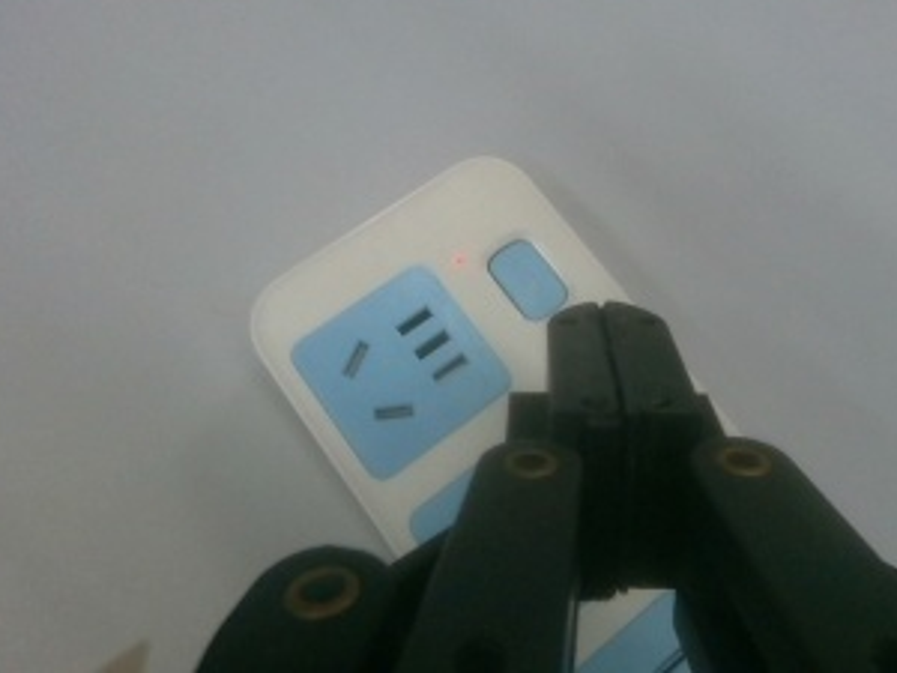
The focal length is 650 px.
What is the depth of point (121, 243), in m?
0.167
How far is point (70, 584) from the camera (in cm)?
14.5
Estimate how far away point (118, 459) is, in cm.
15.3
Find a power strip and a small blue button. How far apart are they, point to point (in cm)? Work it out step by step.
Power strip: at (402, 321), depth ≈ 13.8 cm
Small blue button: at (524, 276), depth ≈ 14.4 cm
Gap in the image plane ≈ 2.8 cm
Depth gap = 14.4 - 13.8 = 0.6 cm
Total distance = √(gap in the image plane² + depth gap²) = √(2.8² + 0.6²) = 2.9 cm
